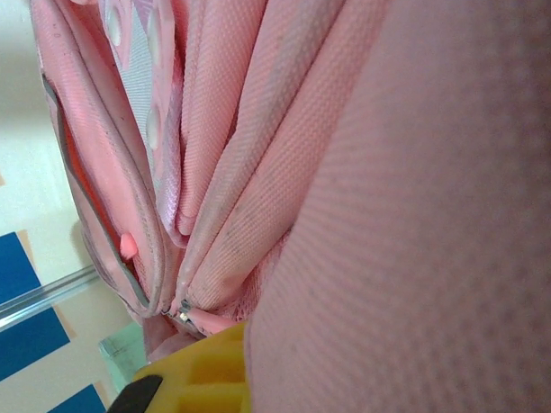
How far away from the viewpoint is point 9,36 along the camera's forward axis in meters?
0.383

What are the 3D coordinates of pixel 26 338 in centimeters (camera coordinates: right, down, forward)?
(-55.3, 29.4, 76.8)

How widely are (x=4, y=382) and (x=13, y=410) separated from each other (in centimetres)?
6.0

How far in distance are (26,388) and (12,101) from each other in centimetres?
61.5

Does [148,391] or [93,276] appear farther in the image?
[93,276]

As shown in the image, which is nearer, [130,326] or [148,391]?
[148,391]

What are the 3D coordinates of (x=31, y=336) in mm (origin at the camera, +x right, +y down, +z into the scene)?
(-544, 292, 773)

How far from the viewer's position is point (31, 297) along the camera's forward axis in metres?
0.800

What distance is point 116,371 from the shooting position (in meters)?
0.623

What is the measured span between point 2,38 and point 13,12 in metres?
0.033

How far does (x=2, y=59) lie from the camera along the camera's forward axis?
0.396 metres

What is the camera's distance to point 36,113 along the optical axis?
47.2 cm

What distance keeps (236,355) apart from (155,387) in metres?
0.017

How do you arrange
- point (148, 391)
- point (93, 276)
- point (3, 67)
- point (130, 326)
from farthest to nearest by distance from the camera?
point (93, 276) → point (130, 326) → point (3, 67) → point (148, 391)

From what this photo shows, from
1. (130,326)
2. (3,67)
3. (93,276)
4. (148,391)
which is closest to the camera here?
(148,391)

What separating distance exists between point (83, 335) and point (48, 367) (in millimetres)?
89

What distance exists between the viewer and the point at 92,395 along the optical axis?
0.751 m

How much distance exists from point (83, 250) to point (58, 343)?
215mm

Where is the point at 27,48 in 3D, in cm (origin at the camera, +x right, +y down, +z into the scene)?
(-28.6, -18.3, 40.2)

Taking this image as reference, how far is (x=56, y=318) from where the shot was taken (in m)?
0.809

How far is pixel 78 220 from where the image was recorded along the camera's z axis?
70.5 centimetres

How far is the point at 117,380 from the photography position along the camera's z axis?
644 mm

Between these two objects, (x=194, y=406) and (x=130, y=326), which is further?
(x=130, y=326)
